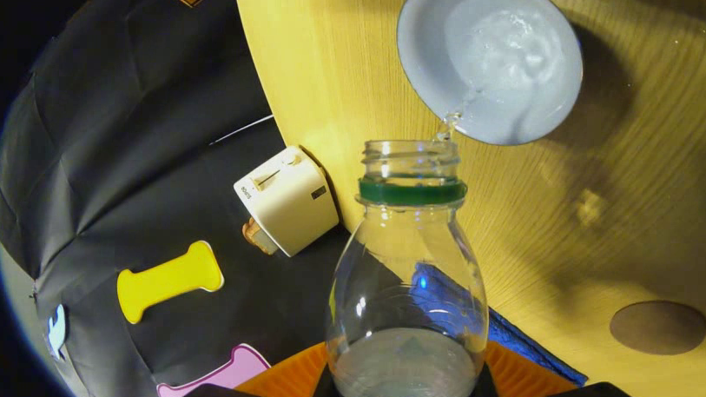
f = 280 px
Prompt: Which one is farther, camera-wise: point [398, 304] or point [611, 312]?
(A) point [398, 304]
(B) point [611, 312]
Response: (B) point [611, 312]

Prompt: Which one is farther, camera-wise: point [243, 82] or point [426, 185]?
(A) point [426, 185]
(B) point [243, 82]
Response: (B) point [243, 82]

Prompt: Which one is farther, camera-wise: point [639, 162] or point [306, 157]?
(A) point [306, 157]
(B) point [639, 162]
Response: (A) point [306, 157]

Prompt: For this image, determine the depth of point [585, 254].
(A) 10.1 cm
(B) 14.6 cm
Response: (B) 14.6 cm

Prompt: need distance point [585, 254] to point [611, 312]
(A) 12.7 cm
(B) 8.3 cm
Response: (B) 8.3 cm

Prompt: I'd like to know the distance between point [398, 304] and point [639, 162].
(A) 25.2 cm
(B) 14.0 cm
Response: (B) 14.0 cm

